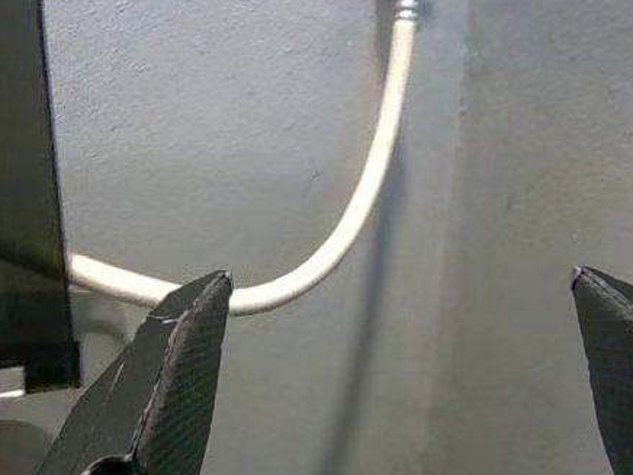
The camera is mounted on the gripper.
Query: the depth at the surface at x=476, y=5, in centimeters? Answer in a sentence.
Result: The surface at x=476, y=5 sits about 52.3 centimetres away.
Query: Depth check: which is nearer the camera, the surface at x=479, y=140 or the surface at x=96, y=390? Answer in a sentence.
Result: It's the surface at x=96, y=390.
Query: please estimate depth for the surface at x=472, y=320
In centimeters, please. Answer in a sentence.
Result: That's 59.0 centimetres.
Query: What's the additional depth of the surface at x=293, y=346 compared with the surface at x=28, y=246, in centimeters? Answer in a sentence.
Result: It's 28.4 centimetres farther away.
